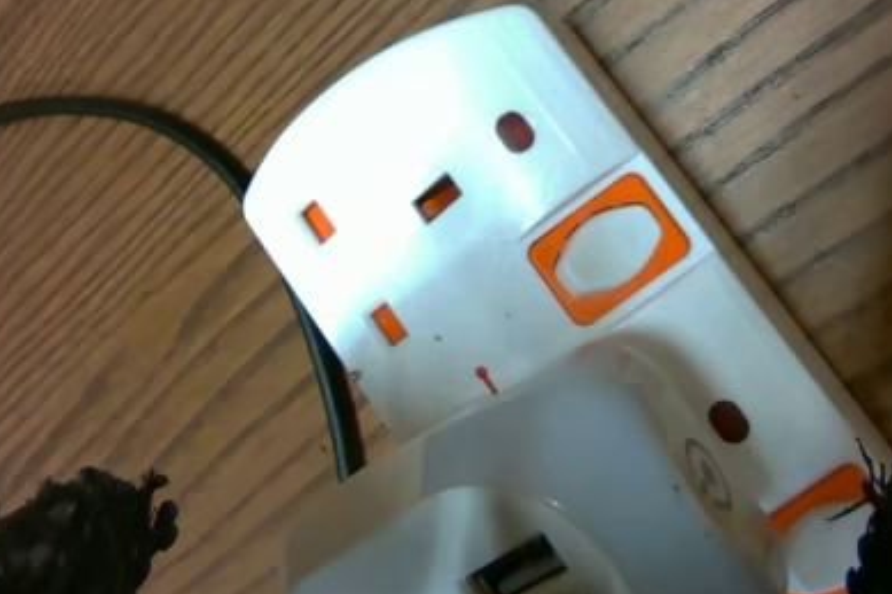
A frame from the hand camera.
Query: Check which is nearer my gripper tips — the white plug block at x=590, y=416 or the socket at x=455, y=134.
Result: Closest is the white plug block.
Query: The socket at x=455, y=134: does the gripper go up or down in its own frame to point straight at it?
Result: It's up in the gripper's frame.
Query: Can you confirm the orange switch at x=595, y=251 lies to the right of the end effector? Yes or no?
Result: yes
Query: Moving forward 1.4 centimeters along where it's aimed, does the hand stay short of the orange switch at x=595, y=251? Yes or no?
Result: yes
